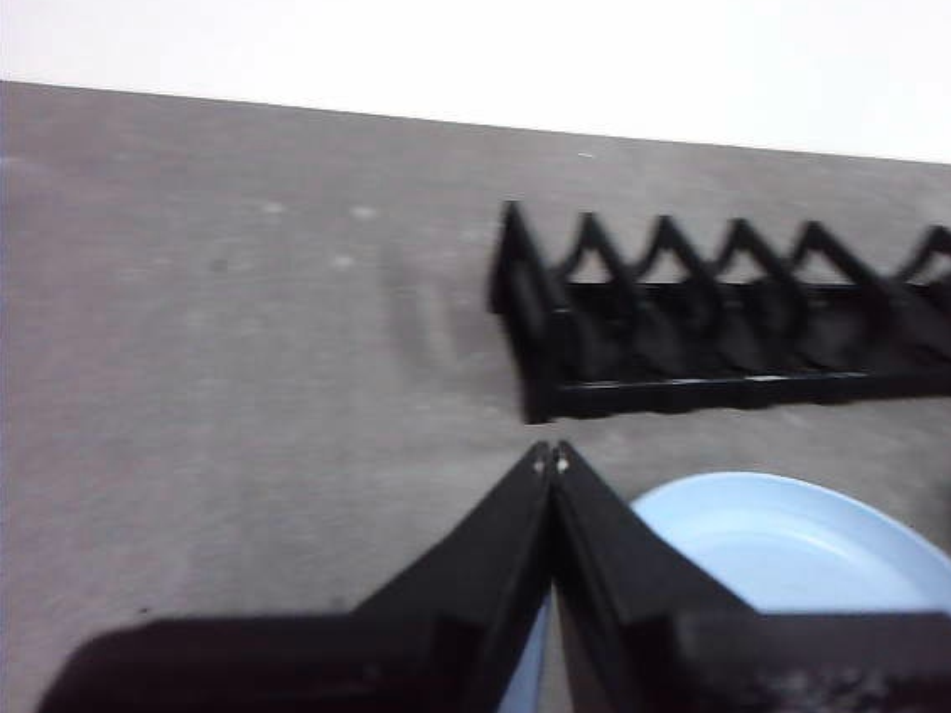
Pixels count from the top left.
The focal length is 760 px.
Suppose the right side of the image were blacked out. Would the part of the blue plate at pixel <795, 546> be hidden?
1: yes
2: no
1
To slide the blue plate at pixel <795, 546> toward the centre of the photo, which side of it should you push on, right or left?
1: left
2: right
2
